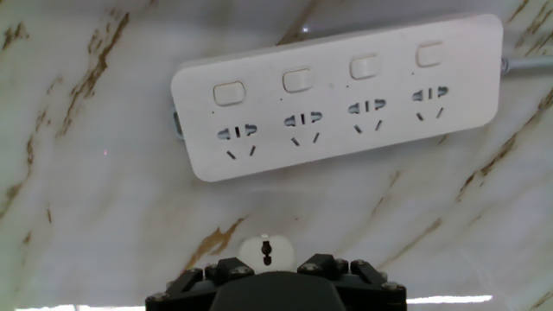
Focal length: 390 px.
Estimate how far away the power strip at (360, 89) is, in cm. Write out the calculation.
True size ≈ 20.5 cm
Opposite edges: (182, 125), (500, 62)
Apparent size = √((500 - 182)² + (125 - 62)²) = 324 px
Distance from the camera = focal length · true size / apparent size = 390 · 20.5 / 324 = 24.7 cm
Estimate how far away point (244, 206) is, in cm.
29.5
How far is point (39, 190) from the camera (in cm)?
26.5
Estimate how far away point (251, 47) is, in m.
0.251
